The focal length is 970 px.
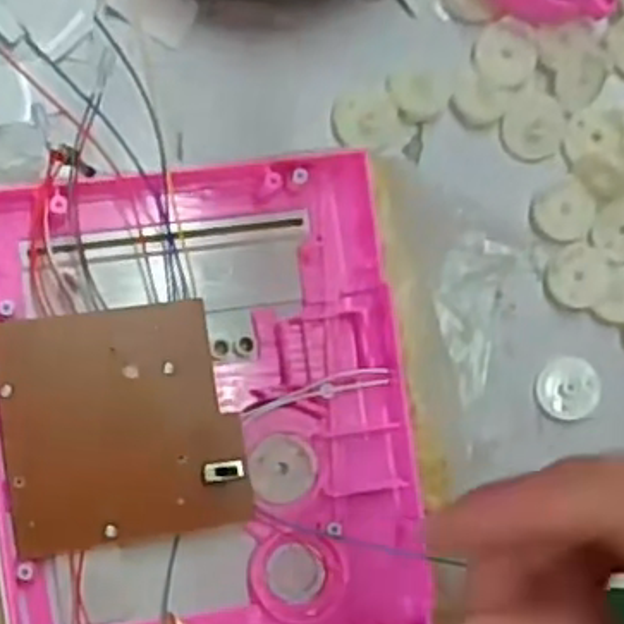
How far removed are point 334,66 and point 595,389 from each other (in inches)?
6.07

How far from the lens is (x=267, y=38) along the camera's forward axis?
1.206 feet

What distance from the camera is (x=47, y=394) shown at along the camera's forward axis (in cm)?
29.4

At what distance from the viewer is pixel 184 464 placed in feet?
0.985

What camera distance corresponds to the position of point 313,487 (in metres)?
0.318

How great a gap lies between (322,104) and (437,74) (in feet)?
0.145

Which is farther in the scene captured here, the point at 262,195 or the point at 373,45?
the point at 373,45

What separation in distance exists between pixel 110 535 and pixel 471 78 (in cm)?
21.3

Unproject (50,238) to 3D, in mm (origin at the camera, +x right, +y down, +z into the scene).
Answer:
(-80, -23, 296)

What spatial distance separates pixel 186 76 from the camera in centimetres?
35.7

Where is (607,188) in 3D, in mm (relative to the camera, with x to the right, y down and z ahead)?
(108, -44, 381)

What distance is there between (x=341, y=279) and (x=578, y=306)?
10.6 cm

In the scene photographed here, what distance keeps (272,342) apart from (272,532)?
0.203 ft

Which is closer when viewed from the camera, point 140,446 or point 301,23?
point 140,446

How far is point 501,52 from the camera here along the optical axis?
1.257 feet

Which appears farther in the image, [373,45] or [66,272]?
[373,45]

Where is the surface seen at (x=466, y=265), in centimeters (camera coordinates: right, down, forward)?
(5.6, -1.6, 37.4)

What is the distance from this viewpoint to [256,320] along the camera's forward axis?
0.324 m

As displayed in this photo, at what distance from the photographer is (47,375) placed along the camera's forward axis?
11.61 inches

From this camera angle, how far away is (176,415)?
0.302 metres

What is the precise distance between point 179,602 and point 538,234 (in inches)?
7.54
